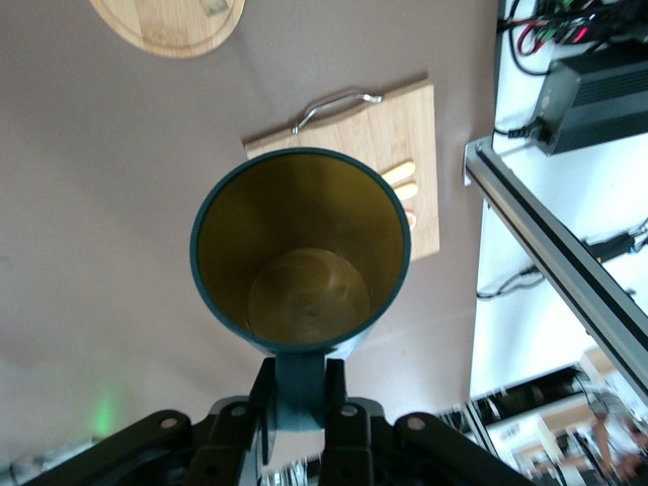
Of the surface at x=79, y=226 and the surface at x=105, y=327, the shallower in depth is the surface at x=79, y=226.
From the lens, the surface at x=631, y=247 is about 893mm away.
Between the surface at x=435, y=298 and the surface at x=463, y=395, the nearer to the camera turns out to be the surface at x=435, y=298.
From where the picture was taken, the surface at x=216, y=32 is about 375mm away.
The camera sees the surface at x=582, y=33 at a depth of 459mm.
